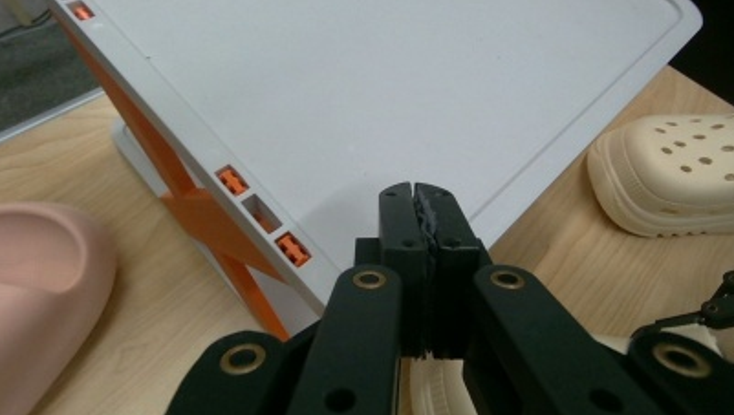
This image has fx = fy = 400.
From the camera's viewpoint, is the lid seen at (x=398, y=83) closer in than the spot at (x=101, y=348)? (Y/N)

Y

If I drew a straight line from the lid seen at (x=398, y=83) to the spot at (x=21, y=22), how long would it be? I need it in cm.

160.5 centimeters

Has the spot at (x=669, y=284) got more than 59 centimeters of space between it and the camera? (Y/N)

N

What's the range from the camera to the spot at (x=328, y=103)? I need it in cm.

12.8 centimeters

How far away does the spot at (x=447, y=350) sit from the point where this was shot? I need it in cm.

8.5 centimeters

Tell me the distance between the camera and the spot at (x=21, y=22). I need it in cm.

122.8 centimeters

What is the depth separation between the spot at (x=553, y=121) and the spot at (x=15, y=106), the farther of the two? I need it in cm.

91.4 centimeters

